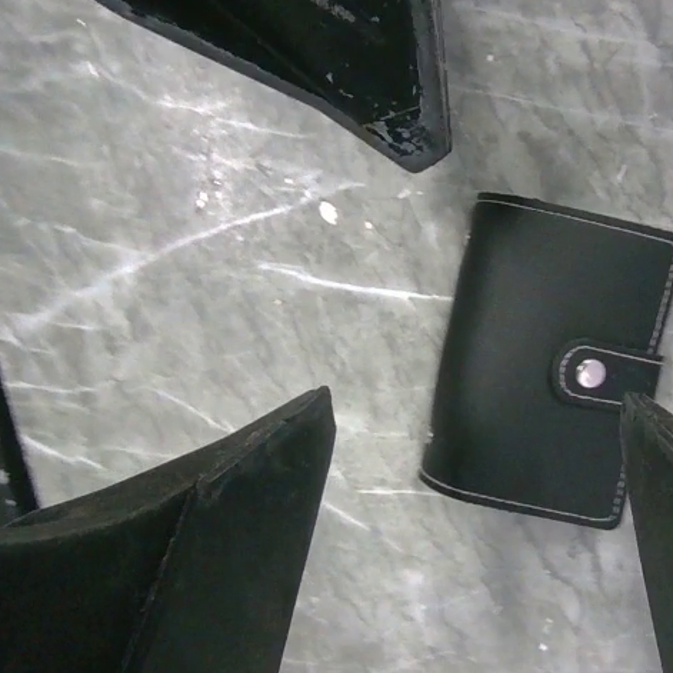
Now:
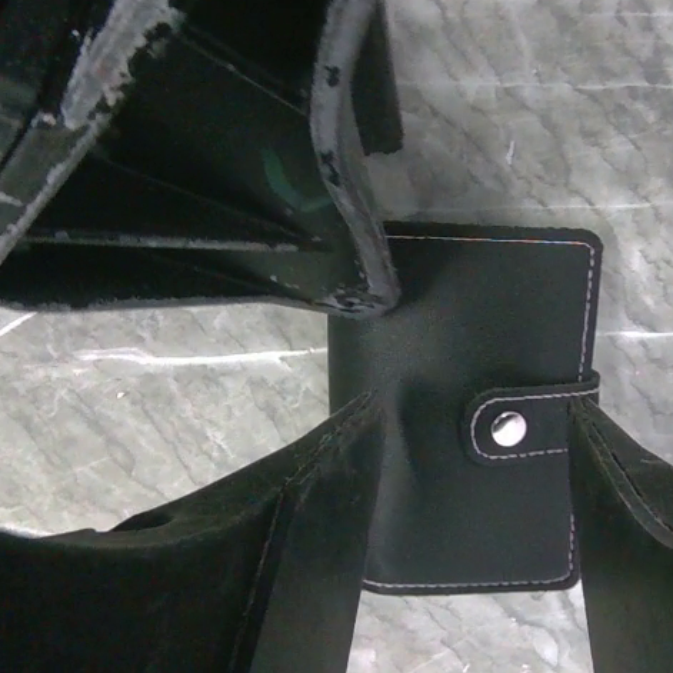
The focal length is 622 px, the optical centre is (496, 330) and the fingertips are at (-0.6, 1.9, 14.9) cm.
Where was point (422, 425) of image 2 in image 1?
[519, 355]
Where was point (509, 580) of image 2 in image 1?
[561, 510]
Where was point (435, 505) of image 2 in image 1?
[514, 427]
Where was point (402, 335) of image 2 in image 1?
[520, 283]
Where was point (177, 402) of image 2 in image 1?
[320, 317]
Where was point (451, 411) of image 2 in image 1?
[546, 350]
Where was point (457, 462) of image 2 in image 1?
[542, 393]
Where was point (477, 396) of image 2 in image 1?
[571, 341]
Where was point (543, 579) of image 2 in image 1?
[590, 516]
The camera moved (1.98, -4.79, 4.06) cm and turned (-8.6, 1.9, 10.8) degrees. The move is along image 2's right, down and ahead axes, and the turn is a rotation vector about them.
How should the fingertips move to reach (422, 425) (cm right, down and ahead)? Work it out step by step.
Same point in image 1: (519, 355)
Lens distortion: small
With the camera's turn undone = (519, 355) rotated by (8.6, -1.9, -10.8) degrees = (494, 259)
Disparity in y = 259 - 425 = -166 px
Pixels from centre = 259 - 330 = -71 px
Depth = (focal length * move down - pixels from centre * move ahead) / disparity = (622 * (-4.79) - (-71) * 4.06) / (-166) = (-2979.38 - (-288.26)) / (-166) = -2691.12 / (-166) = 16.2 cm
Right of the camera = (x - centre x) * depth / focal length = (422 - 496) * 16.2 / 622 = -1.9 cm
Down from the camera = (y - centre y) * depth / focal length = (425 - 330) * 16.2 / 622 = 2.5 cm
From the fingertips = (right, down, depth) - fingertips = (-1.9, 2.5, 16.2) - (-0.6, 1.9, 14.9) = (-1.3, 0.6, 1.3) cm
Would the fingertips close on that exact spot? maybe
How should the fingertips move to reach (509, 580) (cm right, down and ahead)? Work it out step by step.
Same point in image 1: (561, 510)
Lens distortion: small
With the camera's turn undone = (561, 510) rotated by (8.6, -1.9, -10.8) degrees = (562, 400)
Disparity in y = 400 - 580 = -180 px
Pixels from centre = 400 - 330 = 70 px
Depth = (focal length * move down - pixels from centre * move ahead) / disparity = (622 * (-4.79) - 70 * 4.06) / (-180) = (-2979.38 - 284.2) / (-180) = -3263.58 / (-180) = 18.1 cm
Right of the camera = (x - centre x) * depth / focal length = (509 - 496) * 18.1 / 622 = 0.4 cm
Down from the camera = (y - centre y) * depth / focal length = (580 - 330) * 18.1 / 622 = 7.3 cm
From the fingertips = (right, down, depth) - fingertips = (0.4, 7.3, 18.1) - (-0.6, 1.9, 14.9) = (1.0, 5.4, 3.2) cm
Would the fingertips close on that exact spot? no
